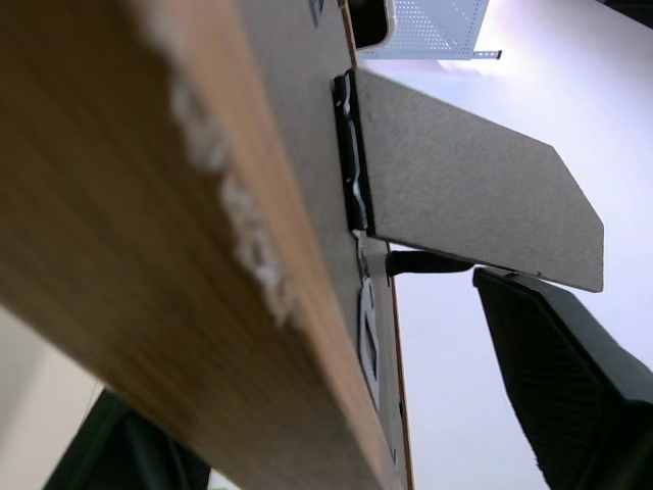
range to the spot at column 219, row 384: 4.6 centimeters
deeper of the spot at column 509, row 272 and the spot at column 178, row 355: The spot at column 509, row 272
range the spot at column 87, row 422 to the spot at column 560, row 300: 7.6 centimeters
